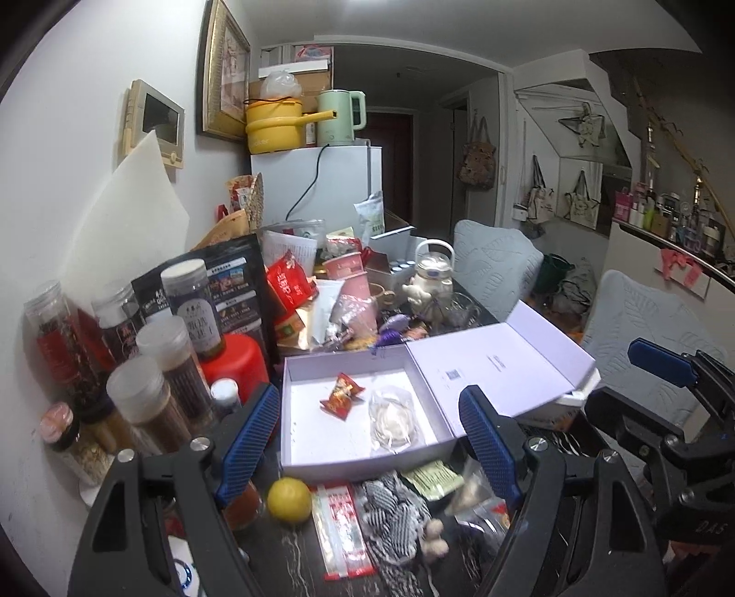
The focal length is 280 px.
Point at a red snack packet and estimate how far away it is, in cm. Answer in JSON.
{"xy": [345, 390], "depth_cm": 43.9}
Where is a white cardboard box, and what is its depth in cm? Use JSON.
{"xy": [522, 361], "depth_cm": 42.7}
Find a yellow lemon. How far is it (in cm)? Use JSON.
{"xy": [289, 496], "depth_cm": 25.9}
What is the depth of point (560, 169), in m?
1.745
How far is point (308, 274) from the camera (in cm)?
63.7
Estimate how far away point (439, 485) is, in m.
0.282
